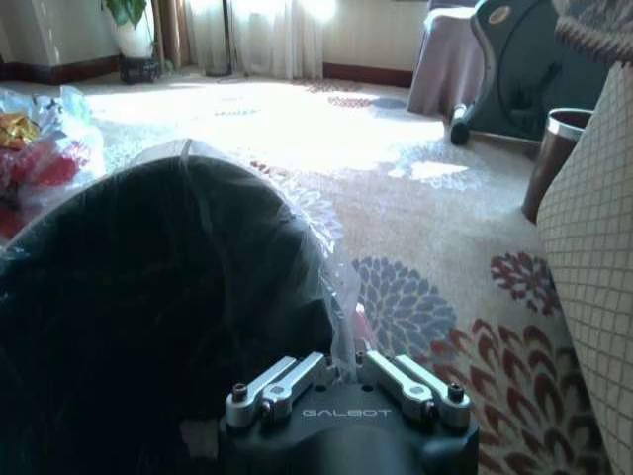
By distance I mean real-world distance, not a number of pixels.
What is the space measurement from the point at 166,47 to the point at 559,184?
2969 millimetres

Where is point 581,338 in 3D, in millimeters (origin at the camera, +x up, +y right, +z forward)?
(-129, 472, 585)

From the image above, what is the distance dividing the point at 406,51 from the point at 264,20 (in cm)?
113.7

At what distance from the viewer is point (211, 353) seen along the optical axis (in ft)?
0.741

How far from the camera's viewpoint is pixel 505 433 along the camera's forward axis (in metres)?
0.567

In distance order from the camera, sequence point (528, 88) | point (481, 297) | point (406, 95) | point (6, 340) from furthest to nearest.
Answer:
1. point (406, 95)
2. point (528, 88)
3. point (481, 297)
4. point (6, 340)

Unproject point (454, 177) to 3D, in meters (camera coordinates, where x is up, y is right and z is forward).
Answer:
(0.204, 0.545, 1.320)

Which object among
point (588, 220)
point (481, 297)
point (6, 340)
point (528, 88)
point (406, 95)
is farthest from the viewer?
point (406, 95)

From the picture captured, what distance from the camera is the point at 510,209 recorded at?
3.730 ft

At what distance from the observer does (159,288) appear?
0.217m

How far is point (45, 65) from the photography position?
7.577 feet

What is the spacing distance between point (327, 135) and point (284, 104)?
21.62 inches

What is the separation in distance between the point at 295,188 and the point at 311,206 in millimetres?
131

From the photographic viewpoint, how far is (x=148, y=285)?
0.215 metres

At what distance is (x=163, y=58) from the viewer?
2755 mm

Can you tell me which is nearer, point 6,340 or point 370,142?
point 6,340

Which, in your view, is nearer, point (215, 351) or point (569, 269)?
point (215, 351)

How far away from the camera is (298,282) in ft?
0.657

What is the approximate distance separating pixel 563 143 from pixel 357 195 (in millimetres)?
639

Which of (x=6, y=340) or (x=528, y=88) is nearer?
(x=6, y=340)

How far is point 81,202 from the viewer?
0.654 feet

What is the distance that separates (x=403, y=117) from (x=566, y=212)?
127.4 centimetres

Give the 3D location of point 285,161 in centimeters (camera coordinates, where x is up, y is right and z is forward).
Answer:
(26.8, -15.5, 140.3)
